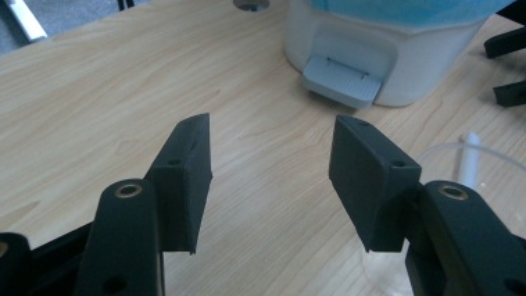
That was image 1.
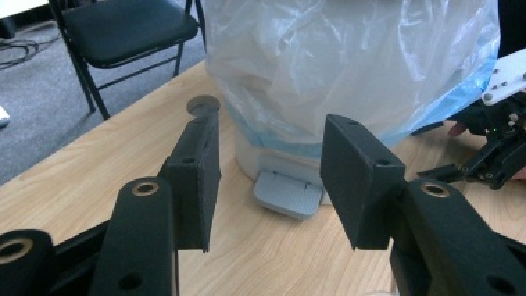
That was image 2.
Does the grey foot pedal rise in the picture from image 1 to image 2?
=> no
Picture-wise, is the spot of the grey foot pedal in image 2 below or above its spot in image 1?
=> below
